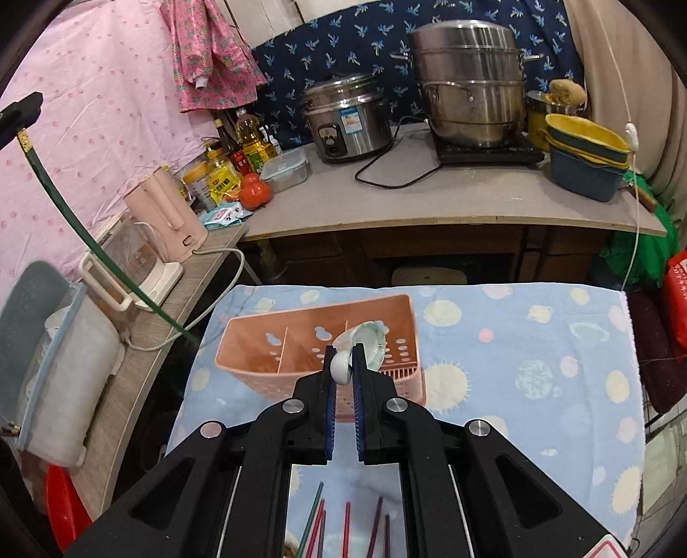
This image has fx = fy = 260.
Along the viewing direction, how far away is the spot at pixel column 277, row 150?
872 millimetres.
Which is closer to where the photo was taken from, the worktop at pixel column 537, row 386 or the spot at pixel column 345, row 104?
The worktop at pixel column 537, row 386.
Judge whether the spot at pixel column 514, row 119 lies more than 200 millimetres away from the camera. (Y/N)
Y.
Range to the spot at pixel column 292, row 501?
240 millimetres.
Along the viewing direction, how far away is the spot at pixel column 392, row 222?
496 millimetres.
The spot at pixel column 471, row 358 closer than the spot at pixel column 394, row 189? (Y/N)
Y.
